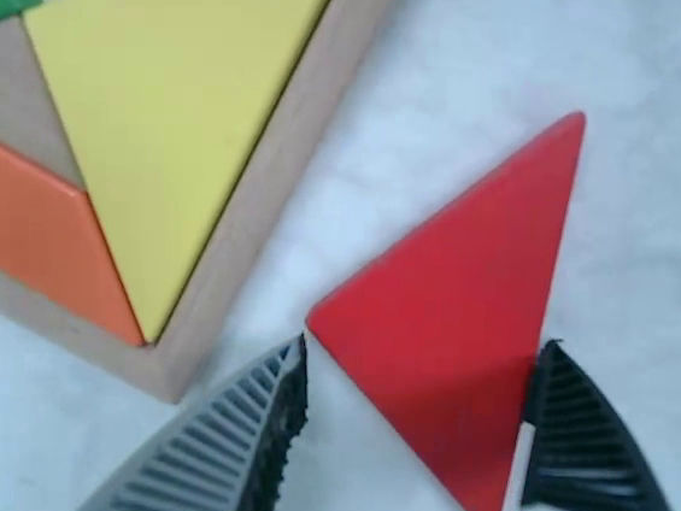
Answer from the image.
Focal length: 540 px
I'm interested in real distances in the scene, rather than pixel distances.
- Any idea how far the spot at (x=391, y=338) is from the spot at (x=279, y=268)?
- roughly 3.0 centimeters
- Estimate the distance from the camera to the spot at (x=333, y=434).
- roughly 13.3 centimeters
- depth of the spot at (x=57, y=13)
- roughly 11.0 centimeters
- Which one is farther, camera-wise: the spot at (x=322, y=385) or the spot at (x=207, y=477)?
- the spot at (x=322, y=385)
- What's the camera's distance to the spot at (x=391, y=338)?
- roughly 12.0 centimeters
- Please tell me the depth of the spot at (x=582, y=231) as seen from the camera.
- roughly 11.6 centimeters
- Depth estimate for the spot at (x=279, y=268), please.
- roughly 12.4 centimeters
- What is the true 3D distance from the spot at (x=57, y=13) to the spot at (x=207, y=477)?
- roughly 9.4 centimeters
